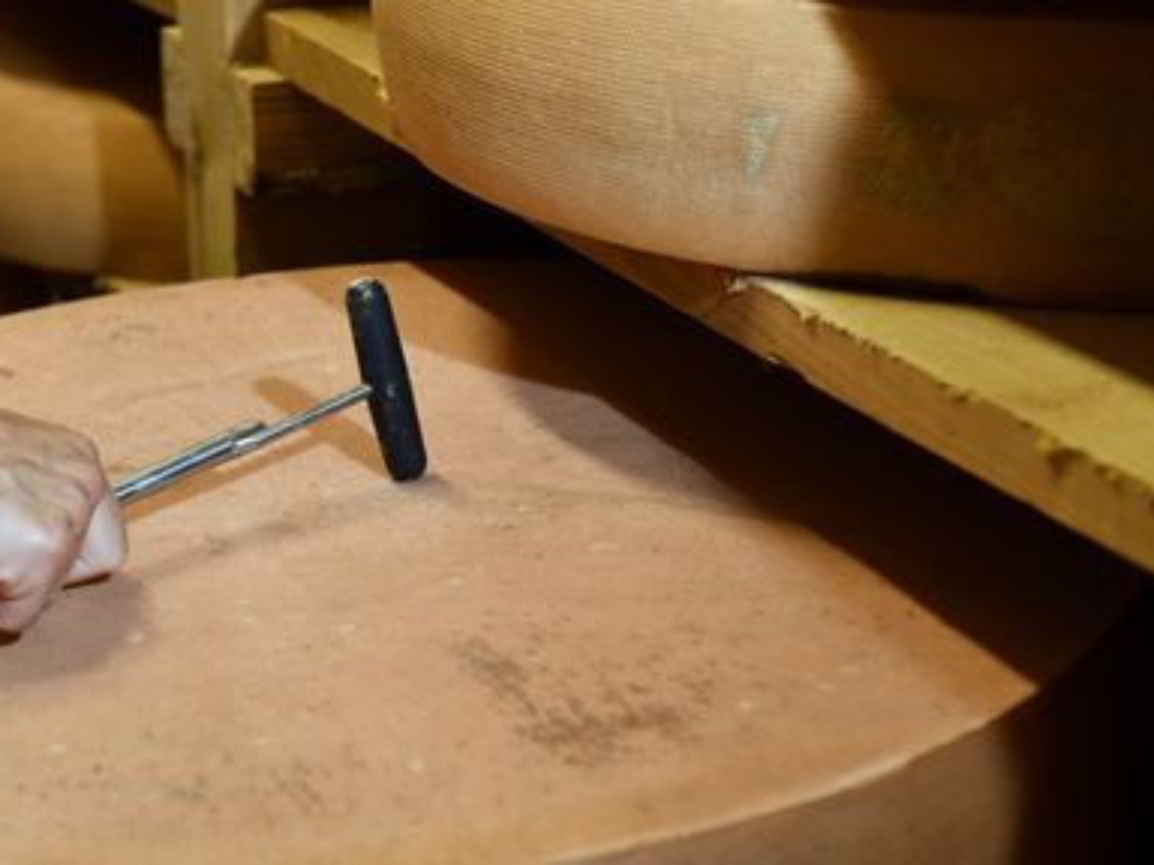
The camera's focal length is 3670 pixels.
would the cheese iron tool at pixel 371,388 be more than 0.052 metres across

yes

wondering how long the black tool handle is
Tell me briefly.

About 0.08 metres.

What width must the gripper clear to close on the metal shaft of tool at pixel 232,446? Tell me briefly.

I'd say 0.01 metres.

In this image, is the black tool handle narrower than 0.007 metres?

no

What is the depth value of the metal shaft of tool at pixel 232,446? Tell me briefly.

Estimated at 1.45 metres.

